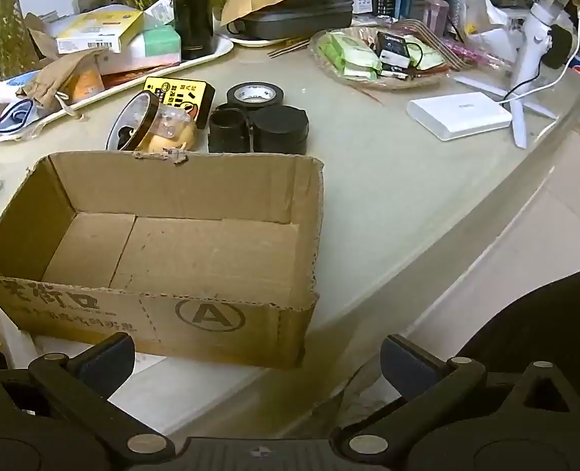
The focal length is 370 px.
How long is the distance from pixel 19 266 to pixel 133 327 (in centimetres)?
12.4

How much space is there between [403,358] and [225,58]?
1.971ft

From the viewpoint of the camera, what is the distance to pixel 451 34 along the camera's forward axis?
686 millimetres

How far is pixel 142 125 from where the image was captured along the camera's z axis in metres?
0.343

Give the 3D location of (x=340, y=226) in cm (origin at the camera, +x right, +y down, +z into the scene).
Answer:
(4.5, -0.8, 33.9)

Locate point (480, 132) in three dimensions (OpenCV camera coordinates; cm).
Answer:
(26.6, -14.3, 46.3)

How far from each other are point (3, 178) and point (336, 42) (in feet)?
1.680

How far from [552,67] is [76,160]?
3.704ft

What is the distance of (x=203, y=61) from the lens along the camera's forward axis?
54.6 cm

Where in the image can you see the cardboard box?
(184, 178)

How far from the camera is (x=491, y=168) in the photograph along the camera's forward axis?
1.375 ft

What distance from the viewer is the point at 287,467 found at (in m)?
0.051

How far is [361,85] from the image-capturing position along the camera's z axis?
1.709 ft

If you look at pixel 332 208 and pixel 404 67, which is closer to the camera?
pixel 332 208

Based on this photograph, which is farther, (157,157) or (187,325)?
(157,157)

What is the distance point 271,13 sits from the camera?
554 millimetres

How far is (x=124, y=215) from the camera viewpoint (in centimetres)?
32.0

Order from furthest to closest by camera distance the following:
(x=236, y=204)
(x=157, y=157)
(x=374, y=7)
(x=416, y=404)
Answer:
(x=374, y=7) > (x=236, y=204) > (x=157, y=157) > (x=416, y=404)
